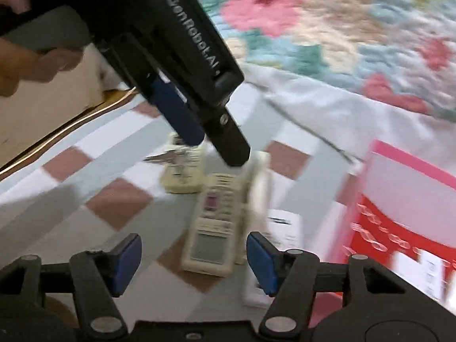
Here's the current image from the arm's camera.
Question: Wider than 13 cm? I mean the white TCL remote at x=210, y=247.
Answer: no

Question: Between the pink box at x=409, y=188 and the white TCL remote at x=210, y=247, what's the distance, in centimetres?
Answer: ~24.8 cm

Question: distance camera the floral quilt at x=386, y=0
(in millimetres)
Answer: ~264 mm

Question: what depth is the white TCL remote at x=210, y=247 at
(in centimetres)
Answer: ~30.2 cm

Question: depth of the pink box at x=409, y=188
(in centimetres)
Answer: ~28.4 cm

